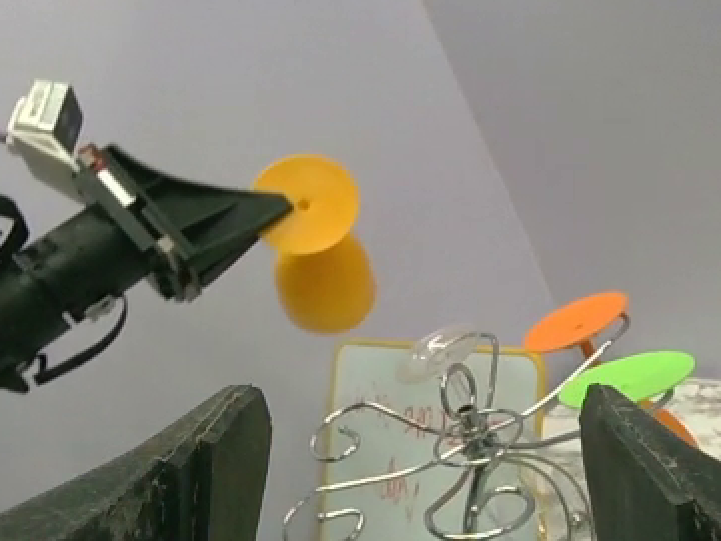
Query: How far off is the surface at (222, 80) from whoever took this picture in inches?
Result: The depth is 36.2 inches.
Query: How far off is the surface at (10, 158) from whoever took this picture in inches?
Result: The depth is 32.1 inches.
Query: How far off is the surface at (210, 80) from whoever took this picture in inches?
Result: The depth is 35.9 inches.
